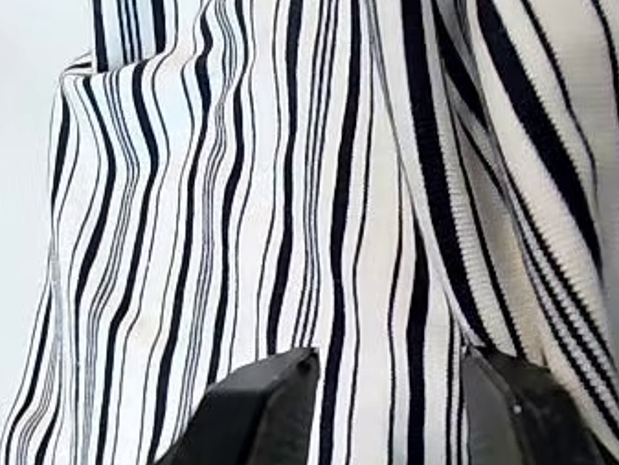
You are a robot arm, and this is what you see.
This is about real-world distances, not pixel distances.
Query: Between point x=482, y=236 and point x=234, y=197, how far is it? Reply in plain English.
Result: Measured in 3D, the distance from point x=234, y=197 to point x=482, y=236 is 8 centimetres.
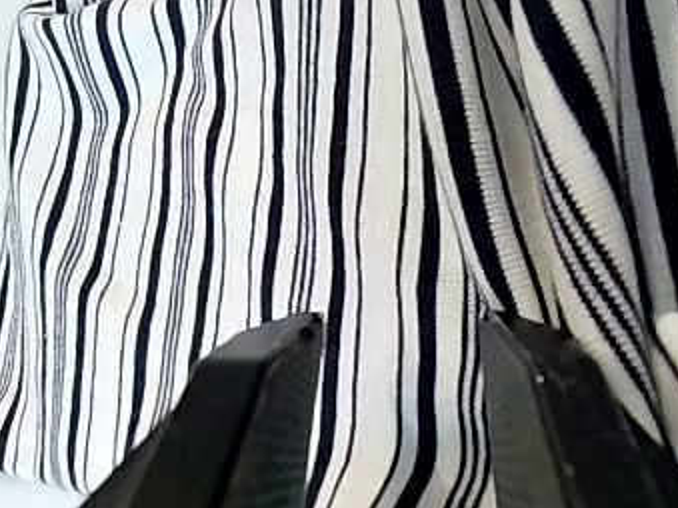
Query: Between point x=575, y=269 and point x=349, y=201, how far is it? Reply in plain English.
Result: Measured in 3D, the distance from point x=349, y=201 to point x=575, y=269 is 6 centimetres.
